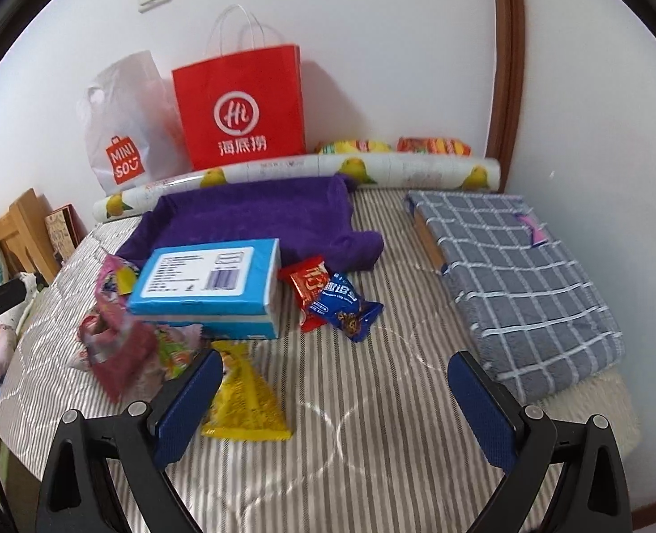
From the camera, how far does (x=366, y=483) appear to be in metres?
0.154

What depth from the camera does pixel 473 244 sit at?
0.301 meters

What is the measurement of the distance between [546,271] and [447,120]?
444mm

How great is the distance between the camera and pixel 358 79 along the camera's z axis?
0.486m

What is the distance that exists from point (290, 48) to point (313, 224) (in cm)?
30.6

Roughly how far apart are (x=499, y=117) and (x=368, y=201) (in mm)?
420

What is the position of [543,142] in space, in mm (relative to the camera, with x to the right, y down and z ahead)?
(455, -268, 408)

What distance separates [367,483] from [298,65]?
0.567 metres

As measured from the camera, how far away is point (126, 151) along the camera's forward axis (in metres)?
0.405

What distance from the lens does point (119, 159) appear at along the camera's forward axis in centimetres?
41.6

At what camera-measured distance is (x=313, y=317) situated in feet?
0.877

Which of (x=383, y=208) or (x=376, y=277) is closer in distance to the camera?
(x=376, y=277)

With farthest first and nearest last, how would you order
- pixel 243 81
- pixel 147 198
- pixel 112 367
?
1. pixel 147 198
2. pixel 243 81
3. pixel 112 367

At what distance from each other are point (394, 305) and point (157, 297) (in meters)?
0.239

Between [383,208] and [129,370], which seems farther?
[383,208]

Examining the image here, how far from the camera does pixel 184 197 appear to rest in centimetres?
44.8

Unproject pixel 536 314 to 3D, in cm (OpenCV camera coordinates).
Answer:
(22.0, 4.9, 22.7)

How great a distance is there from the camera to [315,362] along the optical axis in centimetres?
23.7

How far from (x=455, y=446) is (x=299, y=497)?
0.127 m

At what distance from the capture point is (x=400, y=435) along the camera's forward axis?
0.595 ft

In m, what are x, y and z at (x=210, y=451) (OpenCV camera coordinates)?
(-0.096, 0.148, 0.171)

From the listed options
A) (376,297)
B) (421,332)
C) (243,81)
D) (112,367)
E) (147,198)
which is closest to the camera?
(112,367)

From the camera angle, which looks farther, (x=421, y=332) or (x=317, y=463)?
(x=421, y=332)
